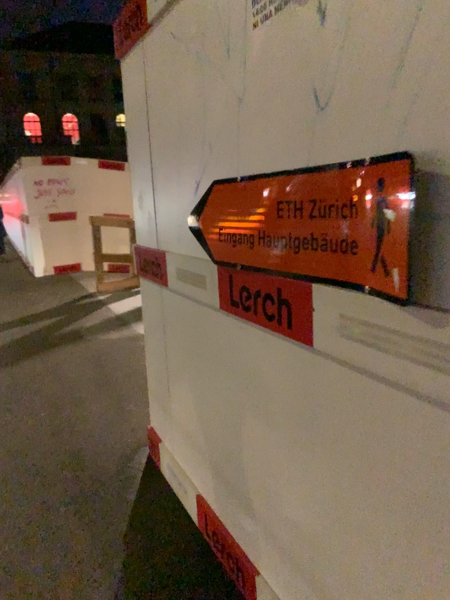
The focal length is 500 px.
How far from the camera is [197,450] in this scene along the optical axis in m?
1.97

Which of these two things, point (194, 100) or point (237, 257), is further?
point (194, 100)

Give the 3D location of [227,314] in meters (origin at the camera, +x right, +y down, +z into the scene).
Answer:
(0.01, 0.06, 1.52)

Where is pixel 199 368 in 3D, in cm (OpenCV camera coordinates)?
(-9, 28, 186)

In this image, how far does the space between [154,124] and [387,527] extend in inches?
62.7

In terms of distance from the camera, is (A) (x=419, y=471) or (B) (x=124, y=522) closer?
(A) (x=419, y=471)

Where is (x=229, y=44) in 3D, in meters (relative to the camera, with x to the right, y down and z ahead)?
(0.01, -0.64, 1.29)

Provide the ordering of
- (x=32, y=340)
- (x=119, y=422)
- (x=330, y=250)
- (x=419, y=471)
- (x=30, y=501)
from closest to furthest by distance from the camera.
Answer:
1. (x=419, y=471)
2. (x=330, y=250)
3. (x=30, y=501)
4. (x=119, y=422)
5. (x=32, y=340)

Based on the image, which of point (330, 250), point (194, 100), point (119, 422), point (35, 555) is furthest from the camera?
point (119, 422)

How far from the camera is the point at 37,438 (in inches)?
115

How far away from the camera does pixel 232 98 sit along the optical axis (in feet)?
4.37

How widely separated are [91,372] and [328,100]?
3.34m

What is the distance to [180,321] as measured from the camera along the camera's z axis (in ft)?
6.57

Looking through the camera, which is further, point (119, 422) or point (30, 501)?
point (119, 422)

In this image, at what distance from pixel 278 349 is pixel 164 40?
1173mm

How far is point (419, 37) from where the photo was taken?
77 centimetres

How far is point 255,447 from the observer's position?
1499 millimetres

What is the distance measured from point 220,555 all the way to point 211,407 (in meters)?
0.53

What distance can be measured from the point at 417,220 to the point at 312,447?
2.14 feet

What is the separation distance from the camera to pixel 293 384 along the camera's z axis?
49.8 inches

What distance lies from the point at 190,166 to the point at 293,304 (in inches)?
29.2

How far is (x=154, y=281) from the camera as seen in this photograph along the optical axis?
7.17 feet

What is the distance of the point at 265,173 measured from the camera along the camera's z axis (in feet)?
4.10
